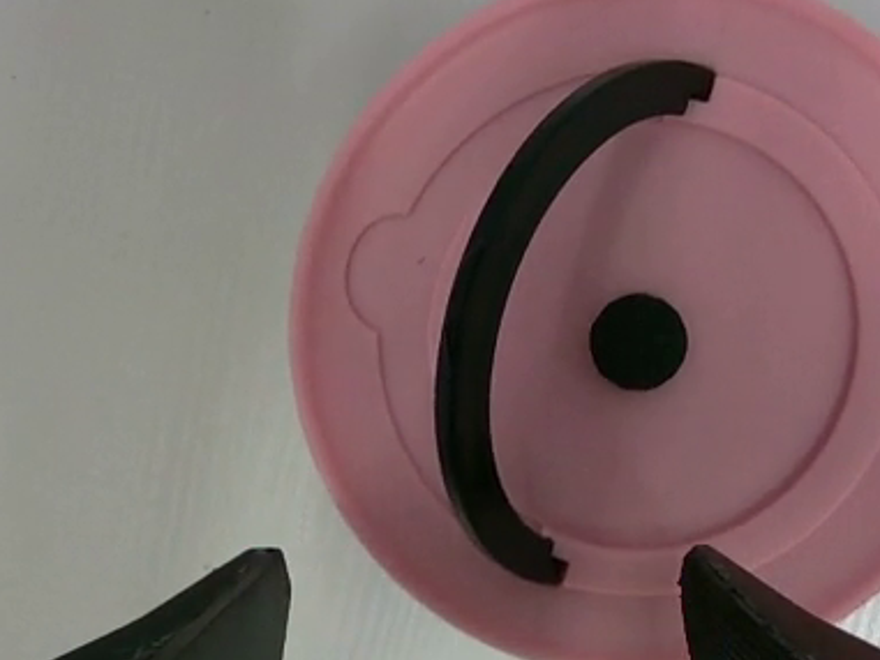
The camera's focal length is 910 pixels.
the pink lid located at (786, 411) lateral offset relative to the gripper:
right: 56 millimeters
TCP advance needed to reach the pink lid:
30 millimeters
